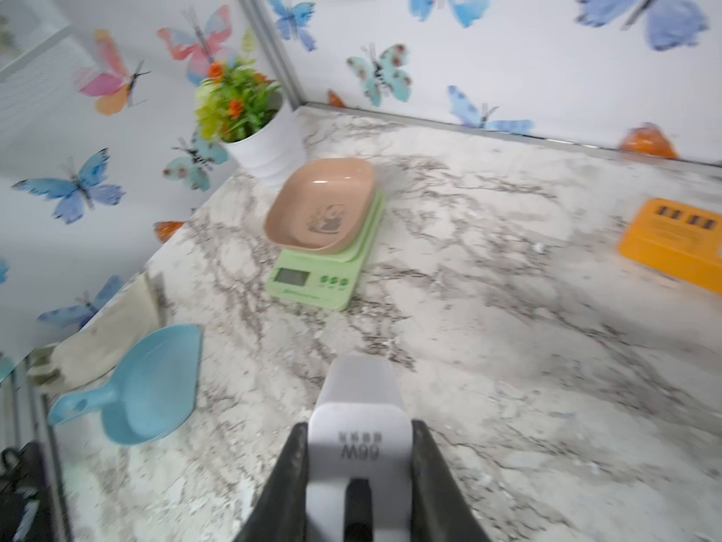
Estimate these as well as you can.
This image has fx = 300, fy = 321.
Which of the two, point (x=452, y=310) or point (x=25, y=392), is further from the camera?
Point (x=25, y=392).
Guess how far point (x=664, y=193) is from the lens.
About 32.7 cm.
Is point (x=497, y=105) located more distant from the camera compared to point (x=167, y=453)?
Yep.
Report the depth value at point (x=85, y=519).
About 34.6 cm.
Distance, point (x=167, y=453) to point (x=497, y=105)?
About 61.5 cm.
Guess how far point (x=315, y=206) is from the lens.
About 43.4 cm.
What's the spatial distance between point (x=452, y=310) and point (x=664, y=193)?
About 24.7 cm.
